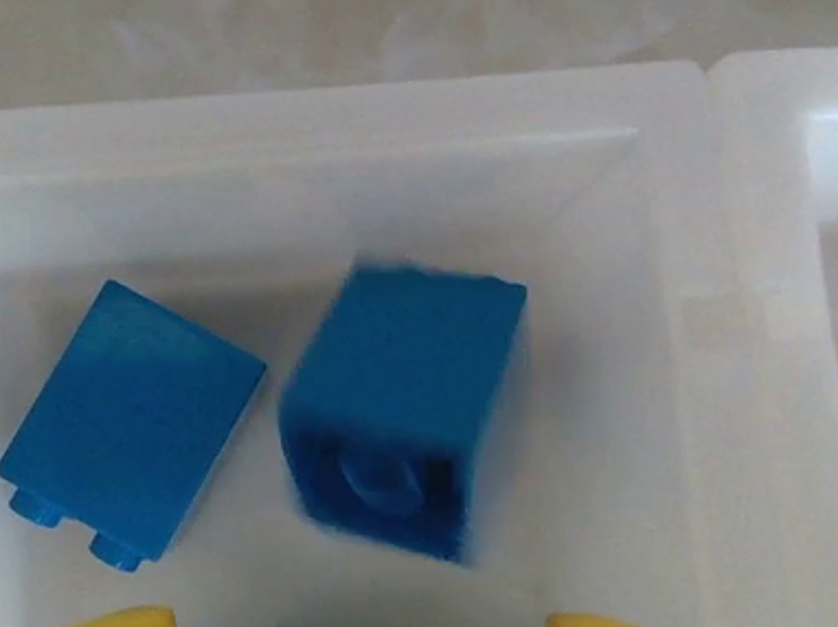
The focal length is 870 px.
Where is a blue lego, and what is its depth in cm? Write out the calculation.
Location: (132, 419)
Endpoints: (76, 518), (186, 321)
Span in pixels = √((186 − 76)² + (518 − 321)²) = 226 px
Physical span ≈ 3.8 cm
Distance from the camera = focal length × physical span / span in pixels = 870 × 3.8 / 226 = 14.6 cm
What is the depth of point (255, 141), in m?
0.108
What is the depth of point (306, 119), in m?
0.108
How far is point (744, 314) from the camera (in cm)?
10.8
